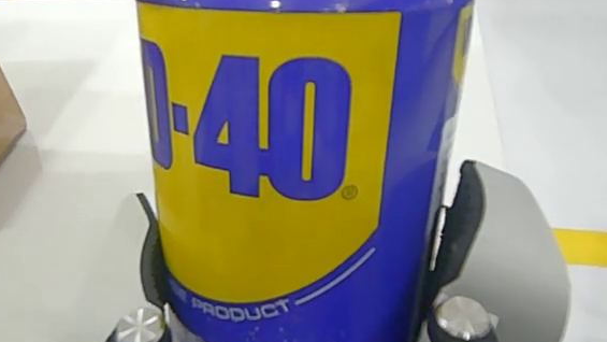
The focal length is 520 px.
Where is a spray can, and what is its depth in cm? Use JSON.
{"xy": [306, 5], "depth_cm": 7.0}
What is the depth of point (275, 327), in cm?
9.3
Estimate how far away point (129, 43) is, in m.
0.459
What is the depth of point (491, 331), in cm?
8.4
